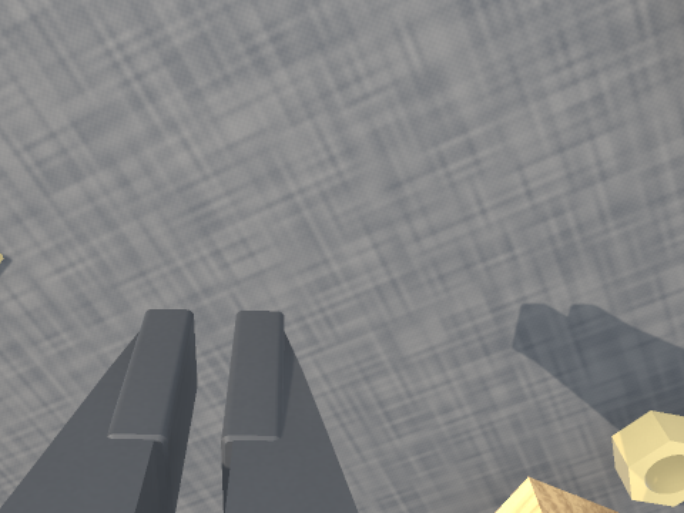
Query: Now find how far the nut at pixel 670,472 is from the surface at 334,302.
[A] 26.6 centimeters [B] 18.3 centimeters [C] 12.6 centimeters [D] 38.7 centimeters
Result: [C]
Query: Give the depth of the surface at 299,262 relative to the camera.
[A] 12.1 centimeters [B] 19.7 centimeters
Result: [B]
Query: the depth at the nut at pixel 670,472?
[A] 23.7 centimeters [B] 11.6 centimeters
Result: [A]
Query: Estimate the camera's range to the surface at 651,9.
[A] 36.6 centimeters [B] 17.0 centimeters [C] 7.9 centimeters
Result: [B]
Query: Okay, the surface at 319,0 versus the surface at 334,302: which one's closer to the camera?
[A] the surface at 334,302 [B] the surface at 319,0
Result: [B]
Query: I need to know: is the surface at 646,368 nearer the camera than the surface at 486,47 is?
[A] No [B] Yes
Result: [A]
